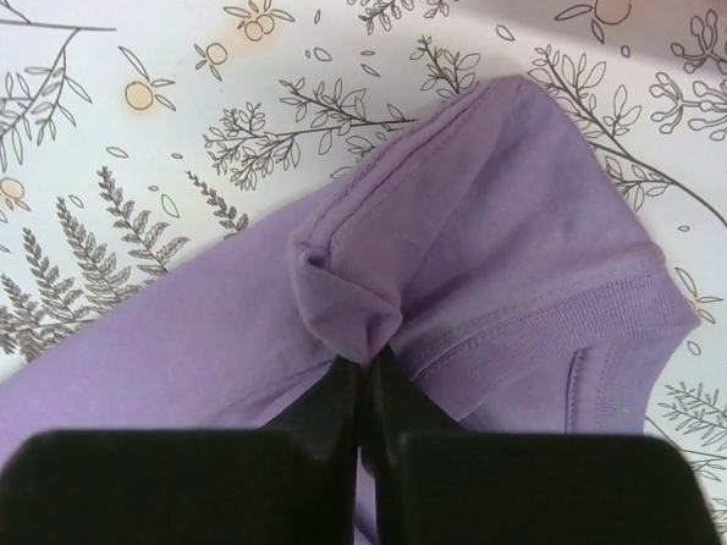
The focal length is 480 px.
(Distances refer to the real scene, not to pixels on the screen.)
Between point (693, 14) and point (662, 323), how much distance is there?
0.083m

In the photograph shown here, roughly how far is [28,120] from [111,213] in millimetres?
36

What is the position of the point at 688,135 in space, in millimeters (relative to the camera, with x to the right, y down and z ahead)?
(90, -38, 131)

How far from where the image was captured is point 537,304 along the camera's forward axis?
0.141m

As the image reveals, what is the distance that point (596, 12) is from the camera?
0.410ft

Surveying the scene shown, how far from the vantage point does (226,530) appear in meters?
0.030

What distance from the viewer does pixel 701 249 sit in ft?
0.456

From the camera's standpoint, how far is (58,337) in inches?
6.83

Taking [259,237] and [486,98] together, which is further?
[259,237]

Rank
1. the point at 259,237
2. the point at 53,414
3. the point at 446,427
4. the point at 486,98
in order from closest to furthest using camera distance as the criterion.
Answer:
the point at 446,427 → the point at 486,98 → the point at 259,237 → the point at 53,414

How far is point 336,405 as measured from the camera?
0.091 meters

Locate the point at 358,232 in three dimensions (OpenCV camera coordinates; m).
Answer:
(-0.001, -0.011, 0.131)

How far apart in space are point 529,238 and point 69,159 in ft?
0.476

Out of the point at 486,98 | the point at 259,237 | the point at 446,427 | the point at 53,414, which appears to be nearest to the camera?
the point at 446,427

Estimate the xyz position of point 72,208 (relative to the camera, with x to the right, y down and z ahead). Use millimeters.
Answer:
(-95, -21, 158)

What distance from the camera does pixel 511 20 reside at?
0.128 meters

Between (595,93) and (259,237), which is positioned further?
(259,237)

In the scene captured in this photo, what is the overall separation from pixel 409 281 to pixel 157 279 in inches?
3.34

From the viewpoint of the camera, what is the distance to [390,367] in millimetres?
115

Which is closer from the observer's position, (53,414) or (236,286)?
(236,286)

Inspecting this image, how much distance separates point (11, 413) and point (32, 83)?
0.119 metres

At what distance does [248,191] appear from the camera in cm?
15.0

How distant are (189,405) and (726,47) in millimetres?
193
